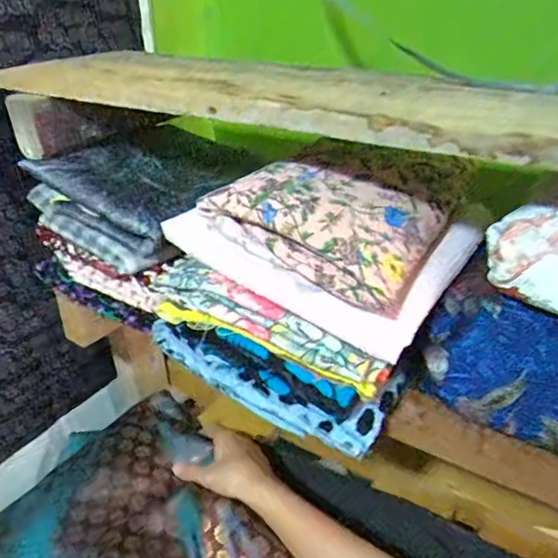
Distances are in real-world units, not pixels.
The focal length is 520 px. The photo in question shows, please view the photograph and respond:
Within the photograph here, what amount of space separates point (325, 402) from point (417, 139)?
0.185 metres

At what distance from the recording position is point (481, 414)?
0.367m

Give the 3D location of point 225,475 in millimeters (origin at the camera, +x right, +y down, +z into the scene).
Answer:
(-53, 194, 512)

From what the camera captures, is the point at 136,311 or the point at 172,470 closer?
the point at 136,311

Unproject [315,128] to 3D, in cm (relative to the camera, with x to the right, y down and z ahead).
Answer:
(2.4, -9.8, 33.6)

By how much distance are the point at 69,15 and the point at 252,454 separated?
51.7 cm

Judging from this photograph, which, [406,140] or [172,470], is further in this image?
[172,470]

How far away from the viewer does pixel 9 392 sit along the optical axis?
25.09 inches

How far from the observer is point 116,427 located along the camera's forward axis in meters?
0.599

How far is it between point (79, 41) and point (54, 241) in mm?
251

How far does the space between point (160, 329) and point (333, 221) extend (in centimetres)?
17.4

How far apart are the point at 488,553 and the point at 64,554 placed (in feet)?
1.322

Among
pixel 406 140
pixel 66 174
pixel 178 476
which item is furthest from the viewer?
pixel 178 476

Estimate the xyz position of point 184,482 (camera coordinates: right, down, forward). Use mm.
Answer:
(-96, 208, 531)

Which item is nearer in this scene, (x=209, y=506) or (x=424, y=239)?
(x=424, y=239)

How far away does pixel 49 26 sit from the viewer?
0.561 meters

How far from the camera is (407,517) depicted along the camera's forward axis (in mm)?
556

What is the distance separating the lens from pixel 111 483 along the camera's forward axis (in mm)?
531

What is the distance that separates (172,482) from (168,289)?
23.2 cm

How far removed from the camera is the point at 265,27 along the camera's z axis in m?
0.735

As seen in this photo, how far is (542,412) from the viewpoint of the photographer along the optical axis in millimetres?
340

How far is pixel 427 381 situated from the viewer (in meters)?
0.374

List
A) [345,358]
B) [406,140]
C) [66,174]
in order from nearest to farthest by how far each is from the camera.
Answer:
1. [406,140]
2. [345,358]
3. [66,174]
